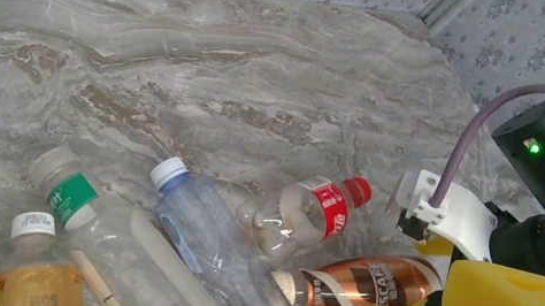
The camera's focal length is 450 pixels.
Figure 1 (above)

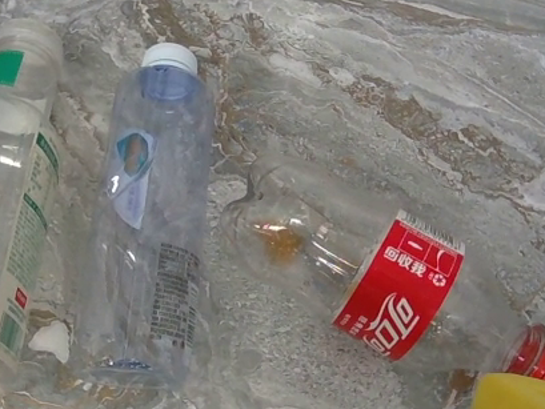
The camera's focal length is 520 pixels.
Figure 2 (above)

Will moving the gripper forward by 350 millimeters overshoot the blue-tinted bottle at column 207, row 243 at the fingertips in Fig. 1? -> Yes
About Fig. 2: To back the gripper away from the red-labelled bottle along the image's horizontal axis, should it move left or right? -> Left
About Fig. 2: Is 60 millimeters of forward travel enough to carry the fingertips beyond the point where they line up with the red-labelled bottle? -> No
